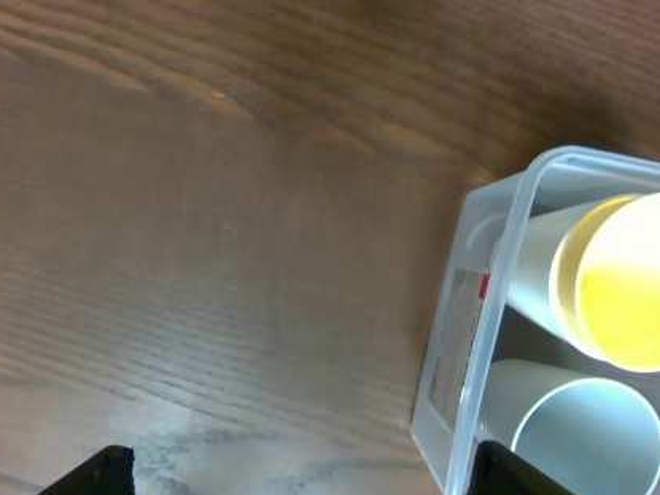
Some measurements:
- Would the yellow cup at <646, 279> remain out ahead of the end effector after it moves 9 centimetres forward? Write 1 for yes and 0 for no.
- 1
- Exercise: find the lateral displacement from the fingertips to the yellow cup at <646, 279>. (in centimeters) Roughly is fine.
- Right 16 centimetres
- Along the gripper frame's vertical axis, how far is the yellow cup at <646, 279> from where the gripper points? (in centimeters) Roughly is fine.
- Down 3 centimetres
